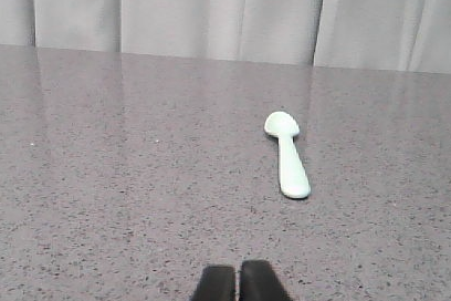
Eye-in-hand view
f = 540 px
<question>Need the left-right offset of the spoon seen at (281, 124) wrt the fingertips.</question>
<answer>right 5.2 cm</answer>
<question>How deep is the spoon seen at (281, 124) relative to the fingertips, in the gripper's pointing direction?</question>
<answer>around 38.8 cm</answer>
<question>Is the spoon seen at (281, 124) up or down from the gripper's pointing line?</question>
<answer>down</answer>
